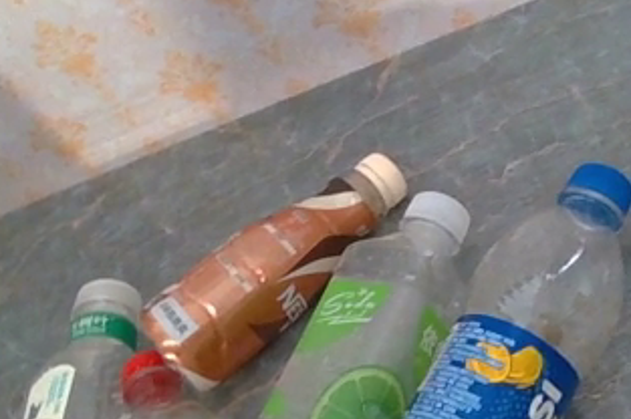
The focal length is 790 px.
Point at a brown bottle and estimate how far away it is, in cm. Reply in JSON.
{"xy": [253, 289], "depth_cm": 41.0}
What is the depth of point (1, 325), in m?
0.598
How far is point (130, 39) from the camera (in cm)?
58.8
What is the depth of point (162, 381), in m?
0.409
